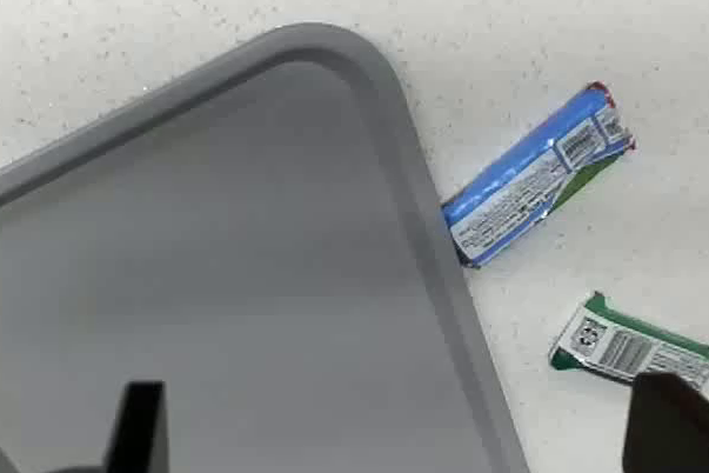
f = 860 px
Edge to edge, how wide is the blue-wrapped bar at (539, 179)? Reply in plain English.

It's about 1.8 in across.

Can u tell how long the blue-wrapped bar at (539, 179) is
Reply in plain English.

Around 4.6 in, longest side.

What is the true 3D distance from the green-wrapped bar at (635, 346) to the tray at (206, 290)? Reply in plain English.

Around 11.2 in.

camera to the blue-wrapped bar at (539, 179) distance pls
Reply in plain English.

I'd say 19.1 in.

